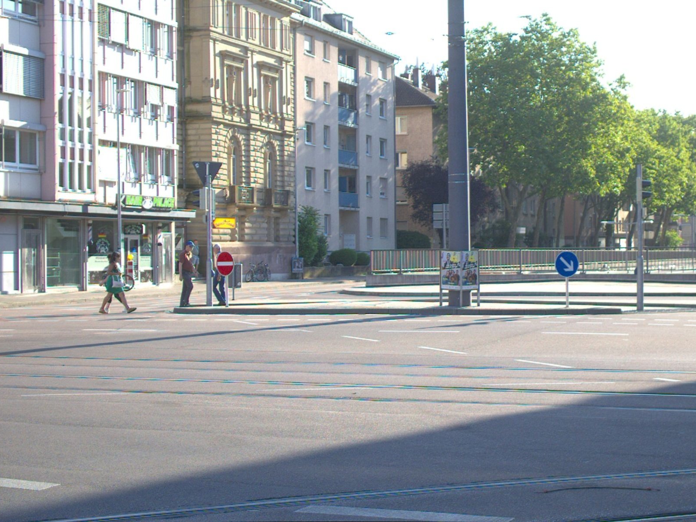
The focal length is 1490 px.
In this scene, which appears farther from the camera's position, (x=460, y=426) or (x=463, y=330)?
(x=463, y=330)

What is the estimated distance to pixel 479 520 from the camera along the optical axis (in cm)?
838

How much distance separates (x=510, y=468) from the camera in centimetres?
1041

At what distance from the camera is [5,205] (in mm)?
56278

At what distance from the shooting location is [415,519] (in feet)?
27.6

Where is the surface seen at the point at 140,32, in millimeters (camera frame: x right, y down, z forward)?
(-9420, -10285, 67487)

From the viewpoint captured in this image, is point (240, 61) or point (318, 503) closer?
point (318, 503)

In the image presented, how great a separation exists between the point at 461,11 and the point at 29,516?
87.0 ft

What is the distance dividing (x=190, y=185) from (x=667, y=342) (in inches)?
1990

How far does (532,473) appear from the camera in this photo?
1016cm

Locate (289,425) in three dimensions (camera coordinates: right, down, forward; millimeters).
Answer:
(-498, 1388, 12637)

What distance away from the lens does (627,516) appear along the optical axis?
27.8ft

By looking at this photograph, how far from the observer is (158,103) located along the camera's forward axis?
227 ft

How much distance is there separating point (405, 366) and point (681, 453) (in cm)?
907

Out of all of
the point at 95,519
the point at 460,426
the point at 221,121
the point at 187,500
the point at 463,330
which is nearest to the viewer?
the point at 95,519

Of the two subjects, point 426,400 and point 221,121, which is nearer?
point 426,400

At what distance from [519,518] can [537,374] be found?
10.1 meters

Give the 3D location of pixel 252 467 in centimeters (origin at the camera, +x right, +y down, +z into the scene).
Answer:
(-66, 142, 1029)

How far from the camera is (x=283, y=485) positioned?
9599 mm

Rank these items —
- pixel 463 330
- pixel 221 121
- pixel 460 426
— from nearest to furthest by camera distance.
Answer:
pixel 460 426 < pixel 463 330 < pixel 221 121

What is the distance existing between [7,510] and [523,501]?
3.06 metres

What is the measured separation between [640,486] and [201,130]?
68907 mm

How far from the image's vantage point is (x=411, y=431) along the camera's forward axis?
40.6 ft
